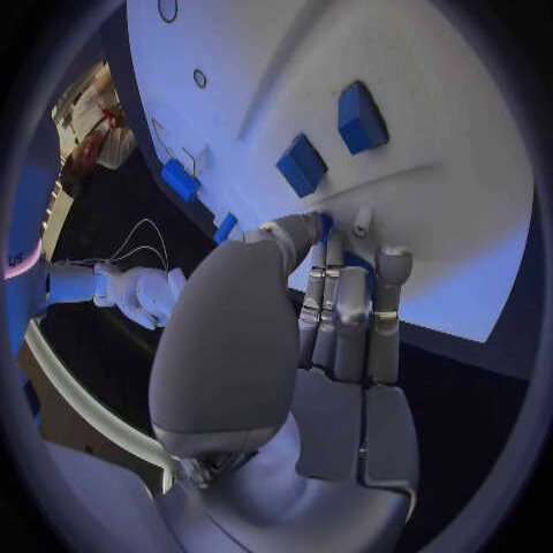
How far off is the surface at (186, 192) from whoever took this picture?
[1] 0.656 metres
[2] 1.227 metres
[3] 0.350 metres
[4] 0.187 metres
[4] 0.187 metres
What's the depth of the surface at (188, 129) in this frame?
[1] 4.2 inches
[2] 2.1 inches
[1] 4.2 inches
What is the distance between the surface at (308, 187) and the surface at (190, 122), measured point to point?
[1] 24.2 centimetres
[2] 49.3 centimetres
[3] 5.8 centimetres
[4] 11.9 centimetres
[4] 11.9 centimetres
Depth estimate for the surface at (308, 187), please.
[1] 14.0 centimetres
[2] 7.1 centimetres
[2] 7.1 centimetres
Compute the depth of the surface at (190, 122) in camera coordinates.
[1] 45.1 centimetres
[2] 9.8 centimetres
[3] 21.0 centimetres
[2] 9.8 centimetres
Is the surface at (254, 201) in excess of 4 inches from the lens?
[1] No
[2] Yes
[2] Yes
